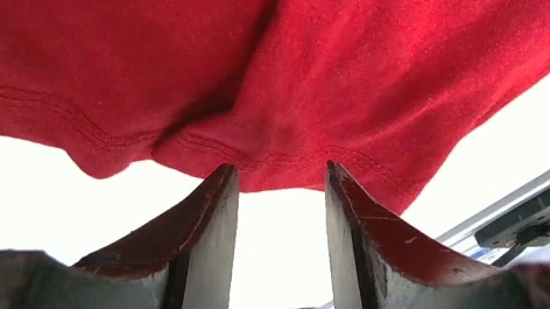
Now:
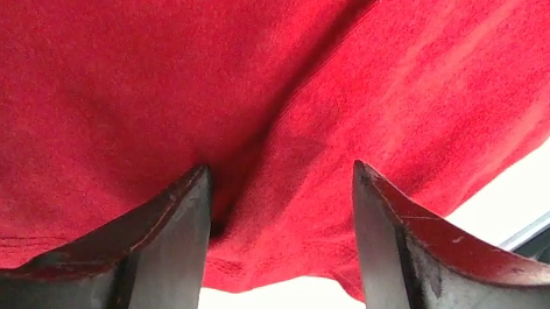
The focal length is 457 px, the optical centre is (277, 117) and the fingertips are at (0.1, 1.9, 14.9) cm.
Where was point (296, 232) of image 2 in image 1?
[309, 127]
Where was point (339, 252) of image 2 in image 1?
[357, 160]
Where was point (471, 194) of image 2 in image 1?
[507, 100]
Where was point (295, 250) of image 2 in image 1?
[308, 150]
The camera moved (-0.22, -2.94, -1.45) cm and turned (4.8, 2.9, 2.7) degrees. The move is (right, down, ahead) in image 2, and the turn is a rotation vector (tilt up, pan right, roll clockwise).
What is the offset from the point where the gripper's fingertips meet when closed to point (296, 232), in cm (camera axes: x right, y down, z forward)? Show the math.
Same point in image 1: (309, 127)
Lens distortion: small
With the camera's turn undone = (309, 127) rotated by (-4.8, -2.9, -2.7) degrees = (287, 164)
Shift in y = 164 - 232 = -68 px
Pixels from centre = 164 - 117 = 47 px
Depth = (focal length * move down - pixels from centre * move ahead) / shift = (457 * (-2.94) - 47 * (-1.45)) / (-68) = (-1343.58 - (-68.15)) / (-68) = -1275.43 / (-68) = 18.8 cm
Right of the camera = (x - centre x) * depth / focal length = (296 - 277) * 18.8 / 457 = 0.8 cm
Down from the camera = (y - centre y) * depth / focal length = (232 - 117) * 18.8 / 457 = 4.7 cm
Offset = (right, down, depth) - fingertips = (0.8, 4.7, 18.8) - (0.1, 1.9, 14.9) = (0.7, 2.8, 3.9) cm
Between the fingers? no
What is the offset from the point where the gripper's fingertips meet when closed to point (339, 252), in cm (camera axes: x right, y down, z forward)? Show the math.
Same point in image 1: (357, 160)
Lens distortion: small
With the camera's turn undone = (357, 160) rotated by (-4.8, -2.9, -2.7) degrees = (337, 195)
Shift in y = 195 - 252 = -57 px
Pixels from centre = 195 - 117 = 78 px
Depth = (focal length * move down - pixels from centre * move ahead) / shift = (457 * (-2.94) - 78 * (-1.45)) / (-57) = (-1343.58 - (-113.1)) / (-57) = -1230.48 / (-57) = 21.6 cm
Right of the camera = (x - centre x) * depth / focal length = (339 - 277) * 21.6 / 457 = 2.9 cm
Down from the camera = (y - centre y) * depth / focal length = (252 - 117) * 21.6 / 457 = 6.4 cm
Offset = (right, down, depth) - fingertips = (2.9, 6.4, 21.6) - (0.1, 1.9, 14.9) = (2.8, 4.5, 6.7) cm
Between the fingers? no
